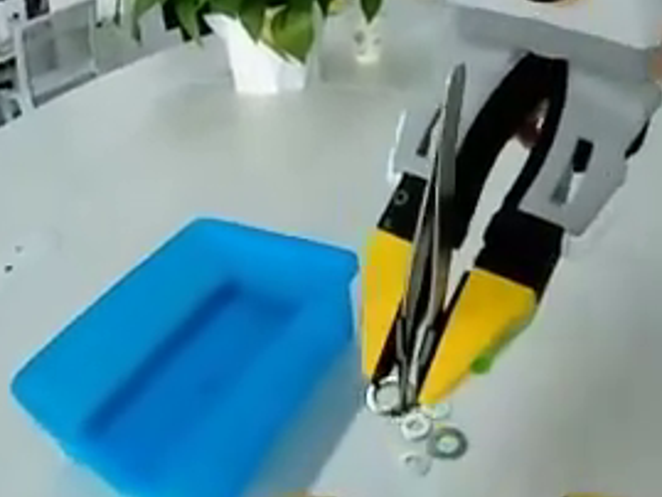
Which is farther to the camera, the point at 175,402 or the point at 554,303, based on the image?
the point at 554,303

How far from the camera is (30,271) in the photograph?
0.41m

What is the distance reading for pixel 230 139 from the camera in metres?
0.59

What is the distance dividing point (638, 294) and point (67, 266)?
0.44m

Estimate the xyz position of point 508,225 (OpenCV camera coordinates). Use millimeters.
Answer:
(54, -7, 152)

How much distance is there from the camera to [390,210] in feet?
0.56

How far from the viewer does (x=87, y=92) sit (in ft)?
3.13

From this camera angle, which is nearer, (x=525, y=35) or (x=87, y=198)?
(x=525, y=35)

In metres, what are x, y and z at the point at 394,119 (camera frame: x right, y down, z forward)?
(0.072, -0.152, 0.595)

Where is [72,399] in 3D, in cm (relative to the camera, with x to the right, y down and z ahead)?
(-14.6, 7.9, 25.3)

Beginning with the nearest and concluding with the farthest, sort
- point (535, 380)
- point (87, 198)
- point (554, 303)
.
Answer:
point (535, 380) < point (554, 303) < point (87, 198)

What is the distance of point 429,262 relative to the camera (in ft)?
0.53

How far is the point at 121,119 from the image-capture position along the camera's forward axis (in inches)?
29.02

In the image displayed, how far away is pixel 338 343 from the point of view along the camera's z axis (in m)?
0.28

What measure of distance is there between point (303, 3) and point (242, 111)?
0.537 ft

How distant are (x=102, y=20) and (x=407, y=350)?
3083 millimetres

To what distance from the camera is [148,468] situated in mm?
234

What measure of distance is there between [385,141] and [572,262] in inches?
10.40

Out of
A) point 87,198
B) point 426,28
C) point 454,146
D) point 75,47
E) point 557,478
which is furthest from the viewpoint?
point 75,47

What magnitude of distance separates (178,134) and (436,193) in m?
0.54

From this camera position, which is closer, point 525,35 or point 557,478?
point 525,35

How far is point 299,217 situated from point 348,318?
0.15 metres

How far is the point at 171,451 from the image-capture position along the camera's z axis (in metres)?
0.24
